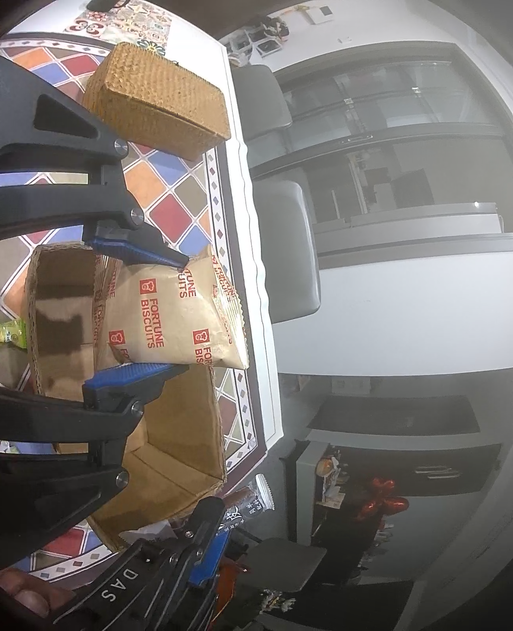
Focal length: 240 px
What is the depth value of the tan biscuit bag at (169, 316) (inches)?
3.6
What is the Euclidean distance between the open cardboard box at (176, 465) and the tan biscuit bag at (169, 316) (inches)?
9.4
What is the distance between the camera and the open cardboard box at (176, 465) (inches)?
9.4
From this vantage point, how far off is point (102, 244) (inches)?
2.5
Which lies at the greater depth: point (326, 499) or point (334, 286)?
point (326, 499)
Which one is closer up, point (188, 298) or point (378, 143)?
point (188, 298)
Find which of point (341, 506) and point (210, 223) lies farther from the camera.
point (341, 506)
